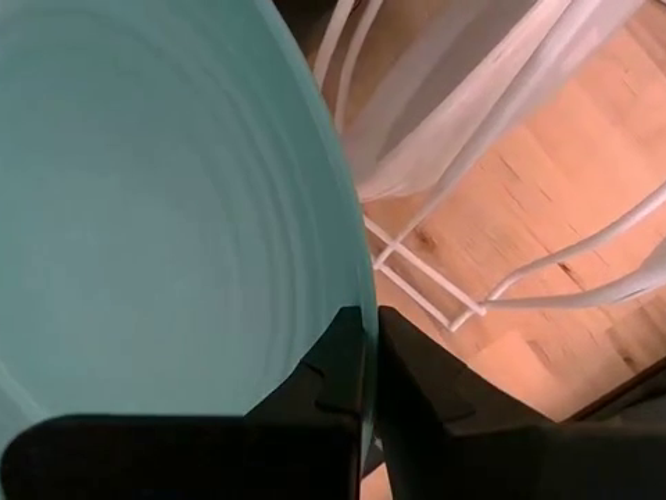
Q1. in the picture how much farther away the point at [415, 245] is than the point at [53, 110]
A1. 17.2 centimeters

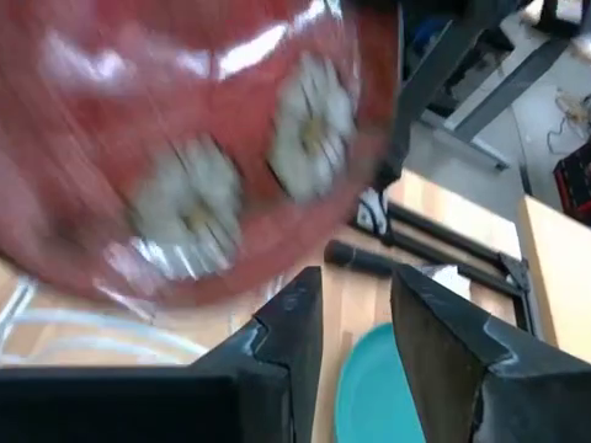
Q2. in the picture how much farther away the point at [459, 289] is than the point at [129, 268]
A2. 42.7 centimeters

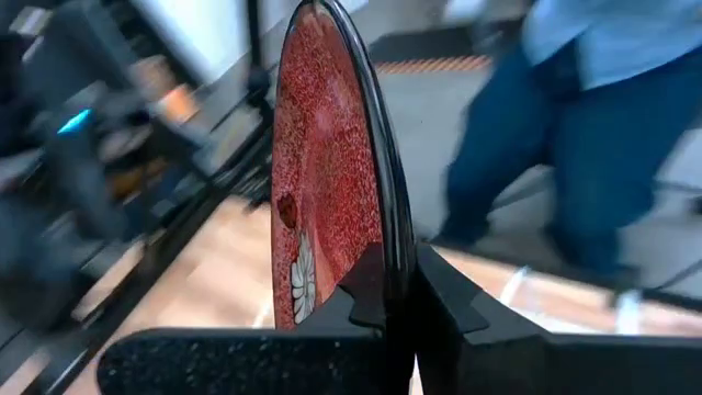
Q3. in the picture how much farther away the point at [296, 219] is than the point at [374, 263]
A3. 11.8 centimeters

